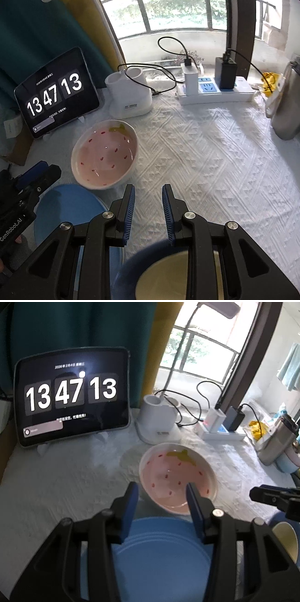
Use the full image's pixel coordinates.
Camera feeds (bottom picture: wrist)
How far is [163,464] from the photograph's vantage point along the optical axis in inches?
9.48

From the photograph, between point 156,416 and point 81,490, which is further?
point 156,416

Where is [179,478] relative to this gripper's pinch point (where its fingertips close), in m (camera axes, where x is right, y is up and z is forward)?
(0.043, -0.014, 0.116)

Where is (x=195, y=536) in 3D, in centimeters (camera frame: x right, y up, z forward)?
(5.7, -11.1, 15.5)

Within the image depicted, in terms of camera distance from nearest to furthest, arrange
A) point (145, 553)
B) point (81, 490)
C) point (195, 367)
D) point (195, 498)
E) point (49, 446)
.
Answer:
1. point (195, 498)
2. point (145, 553)
3. point (81, 490)
4. point (49, 446)
5. point (195, 367)

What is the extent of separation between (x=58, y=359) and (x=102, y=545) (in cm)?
29.3

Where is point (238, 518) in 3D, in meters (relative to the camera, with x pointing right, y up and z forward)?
(0.171, -0.132, 0.214)

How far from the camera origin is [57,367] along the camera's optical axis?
0.611 feet

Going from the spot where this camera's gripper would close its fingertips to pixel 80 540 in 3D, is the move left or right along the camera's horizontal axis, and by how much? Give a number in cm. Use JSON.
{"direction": "left", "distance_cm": 5.3}

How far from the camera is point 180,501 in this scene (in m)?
0.220

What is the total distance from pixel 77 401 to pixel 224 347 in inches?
86.21

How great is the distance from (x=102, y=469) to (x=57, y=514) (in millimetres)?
110

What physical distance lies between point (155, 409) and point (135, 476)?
0.473ft

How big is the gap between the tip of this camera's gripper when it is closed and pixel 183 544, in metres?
0.100

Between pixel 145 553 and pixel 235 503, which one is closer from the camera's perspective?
pixel 145 553

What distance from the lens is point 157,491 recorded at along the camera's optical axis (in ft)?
0.744

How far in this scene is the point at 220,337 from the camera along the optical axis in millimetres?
1289

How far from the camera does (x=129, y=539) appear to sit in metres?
0.143

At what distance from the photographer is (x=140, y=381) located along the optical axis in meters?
0.298

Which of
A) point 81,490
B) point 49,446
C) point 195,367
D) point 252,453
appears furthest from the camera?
point 195,367

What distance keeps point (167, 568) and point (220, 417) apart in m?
0.328

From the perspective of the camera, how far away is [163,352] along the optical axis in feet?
0.837

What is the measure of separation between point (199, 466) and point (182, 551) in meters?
0.140

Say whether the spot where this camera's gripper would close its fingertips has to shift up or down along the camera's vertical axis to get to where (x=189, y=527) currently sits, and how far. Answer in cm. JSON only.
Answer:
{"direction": "down", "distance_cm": 6.1}

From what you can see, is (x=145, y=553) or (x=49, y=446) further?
(x=49, y=446)

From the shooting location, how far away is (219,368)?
1.704 m

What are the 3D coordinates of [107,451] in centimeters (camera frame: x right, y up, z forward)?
(-8.1, 0.1, 26.2)
